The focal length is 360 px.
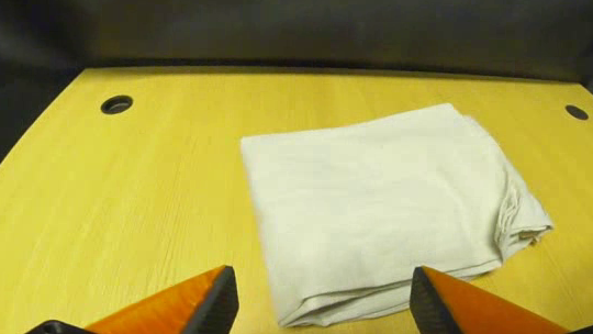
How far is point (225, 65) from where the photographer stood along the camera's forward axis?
0.557 meters

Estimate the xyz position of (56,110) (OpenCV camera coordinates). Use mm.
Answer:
(-409, -91, 487)

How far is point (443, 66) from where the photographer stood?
534 millimetres

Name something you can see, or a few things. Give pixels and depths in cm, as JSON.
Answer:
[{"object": "yellow wooden table", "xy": [111, 218], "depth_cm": 32.8}, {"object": "folded trousers", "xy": [385, 212], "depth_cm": 30.1}]

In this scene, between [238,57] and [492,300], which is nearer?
[492,300]

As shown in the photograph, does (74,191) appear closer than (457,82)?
Yes

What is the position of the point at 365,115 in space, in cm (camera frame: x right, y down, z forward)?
(9.2, -7.8, 46.2)

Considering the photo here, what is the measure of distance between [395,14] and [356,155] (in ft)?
0.864

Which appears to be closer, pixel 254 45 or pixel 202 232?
pixel 202 232

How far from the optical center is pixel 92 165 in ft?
1.274

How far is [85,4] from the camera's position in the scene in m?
0.430

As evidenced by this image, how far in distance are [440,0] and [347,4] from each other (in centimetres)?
14.2

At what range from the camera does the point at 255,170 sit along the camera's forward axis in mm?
378

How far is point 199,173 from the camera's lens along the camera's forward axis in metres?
0.384

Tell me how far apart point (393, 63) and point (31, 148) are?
0.594 meters

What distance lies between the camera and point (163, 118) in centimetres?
46.3

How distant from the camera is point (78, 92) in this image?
0.521m

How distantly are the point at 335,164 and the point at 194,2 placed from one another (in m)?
0.333
